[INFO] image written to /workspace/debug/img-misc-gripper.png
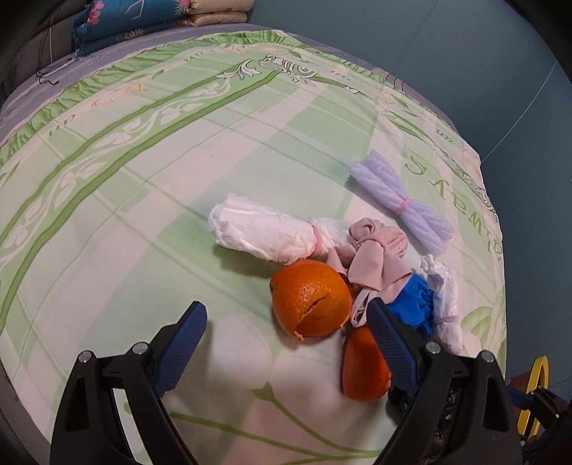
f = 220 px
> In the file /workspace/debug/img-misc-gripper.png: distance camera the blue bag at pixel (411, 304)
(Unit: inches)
Approx. 5.3 in
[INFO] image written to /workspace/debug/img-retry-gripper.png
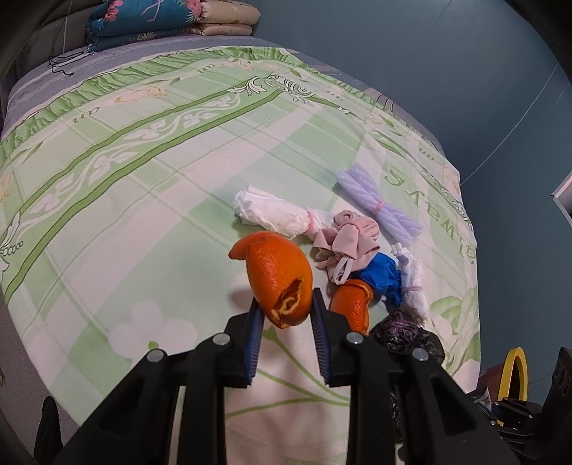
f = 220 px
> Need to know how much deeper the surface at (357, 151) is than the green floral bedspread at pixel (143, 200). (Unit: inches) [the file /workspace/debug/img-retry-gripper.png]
Approx. 8.5 in
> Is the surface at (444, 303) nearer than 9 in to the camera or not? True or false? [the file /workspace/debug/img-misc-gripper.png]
True
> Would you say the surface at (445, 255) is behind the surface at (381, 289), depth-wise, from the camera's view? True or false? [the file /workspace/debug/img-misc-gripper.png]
True
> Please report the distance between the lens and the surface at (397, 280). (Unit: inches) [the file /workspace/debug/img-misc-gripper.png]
Approx. 5.4 in
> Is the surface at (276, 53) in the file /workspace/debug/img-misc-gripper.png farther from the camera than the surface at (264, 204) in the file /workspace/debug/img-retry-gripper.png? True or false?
True
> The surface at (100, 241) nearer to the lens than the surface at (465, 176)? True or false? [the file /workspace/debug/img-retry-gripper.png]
True
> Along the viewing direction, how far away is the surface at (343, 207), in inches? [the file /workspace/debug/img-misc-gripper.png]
Approx. 8.8 in
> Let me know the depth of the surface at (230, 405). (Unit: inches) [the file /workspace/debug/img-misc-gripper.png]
Approx. 4.3 in
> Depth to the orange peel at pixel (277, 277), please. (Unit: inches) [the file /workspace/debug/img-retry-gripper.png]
Approx. 3.8 in
